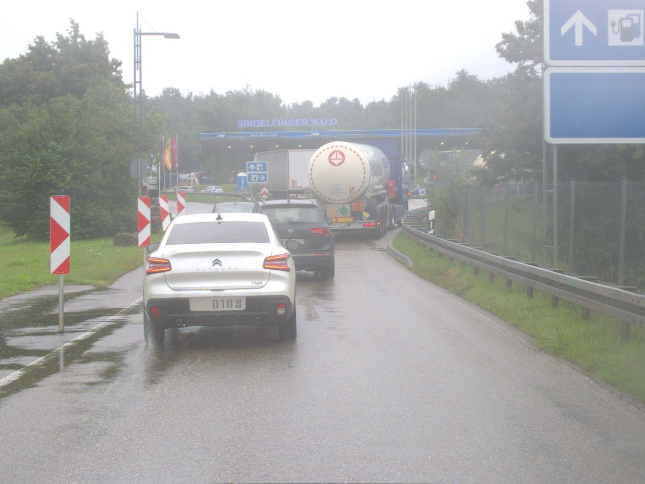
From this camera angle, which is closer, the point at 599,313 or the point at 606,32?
the point at 599,313

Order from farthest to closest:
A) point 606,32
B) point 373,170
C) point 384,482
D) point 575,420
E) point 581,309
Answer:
point 373,170 → point 606,32 → point 581,309 → point 575,420 → point 384,482

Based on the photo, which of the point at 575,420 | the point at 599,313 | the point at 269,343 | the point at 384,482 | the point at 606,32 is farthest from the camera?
the point at 606,32

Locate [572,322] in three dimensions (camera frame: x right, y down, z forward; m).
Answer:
(3.12, 1.00, 17.29)

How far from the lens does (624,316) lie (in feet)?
46.8

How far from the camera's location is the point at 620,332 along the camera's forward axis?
15.6 meters

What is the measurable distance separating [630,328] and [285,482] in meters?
8.66

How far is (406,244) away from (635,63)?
1660 cm

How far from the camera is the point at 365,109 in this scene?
148 feet

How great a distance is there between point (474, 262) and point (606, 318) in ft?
39.9

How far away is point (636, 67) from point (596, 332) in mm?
9030

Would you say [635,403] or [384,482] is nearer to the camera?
[384,482]

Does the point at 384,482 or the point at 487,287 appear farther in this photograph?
the point at 487,287

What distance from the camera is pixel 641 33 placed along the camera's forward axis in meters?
25.5

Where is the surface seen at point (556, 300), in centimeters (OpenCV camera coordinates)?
(338, 84, 1998)

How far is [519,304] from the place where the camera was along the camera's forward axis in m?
20.4

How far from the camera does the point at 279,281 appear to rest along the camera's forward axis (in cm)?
1506

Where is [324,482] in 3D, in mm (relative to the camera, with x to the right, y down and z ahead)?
(13, 1357, 7856)

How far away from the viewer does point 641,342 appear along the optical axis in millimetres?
14883

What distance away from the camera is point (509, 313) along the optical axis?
20.0m

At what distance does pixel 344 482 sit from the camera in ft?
25.7

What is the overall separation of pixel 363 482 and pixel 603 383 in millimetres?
5011

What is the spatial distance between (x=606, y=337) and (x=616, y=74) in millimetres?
8831
